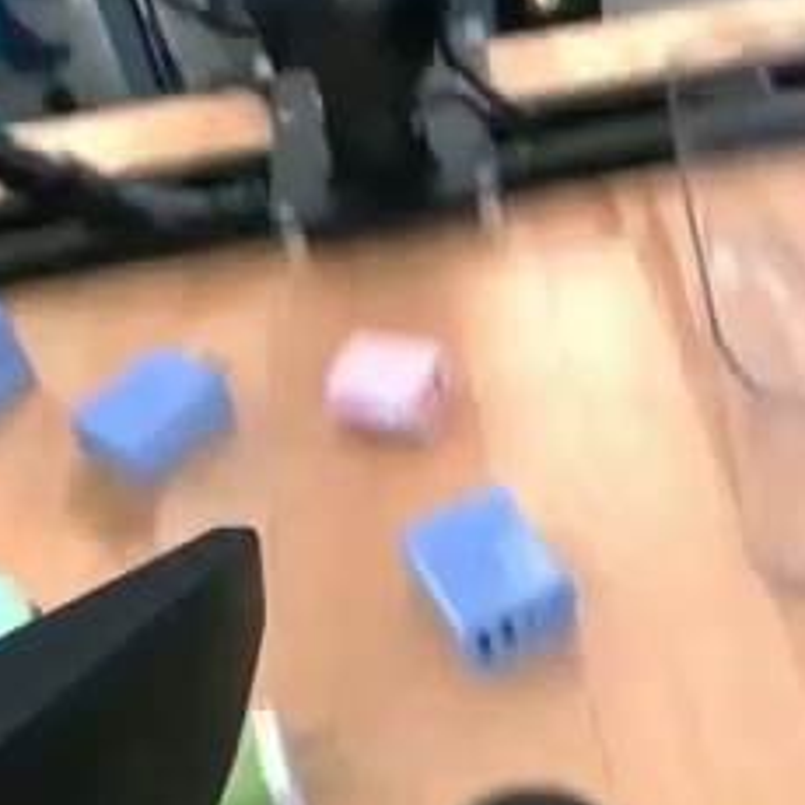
The distance between the lens and the pale pink block at (386, 376) is 50.1 centimetres.
For the pale pink block at (386, 376), the width is 5.2 centimetres.
